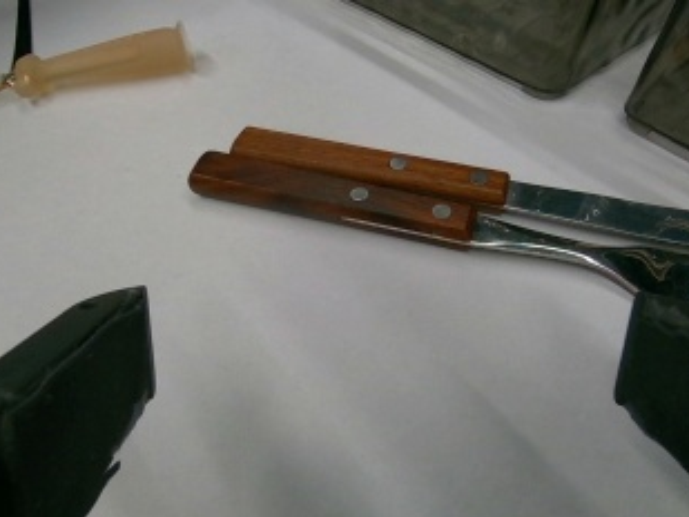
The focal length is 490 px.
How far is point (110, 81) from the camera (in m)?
0.220
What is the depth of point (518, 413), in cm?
11.9
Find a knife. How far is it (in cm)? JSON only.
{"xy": [471, 183], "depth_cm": 15.4}
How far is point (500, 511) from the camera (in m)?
0.106
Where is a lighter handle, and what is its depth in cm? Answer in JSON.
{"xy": [148, 54], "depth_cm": 21.5}
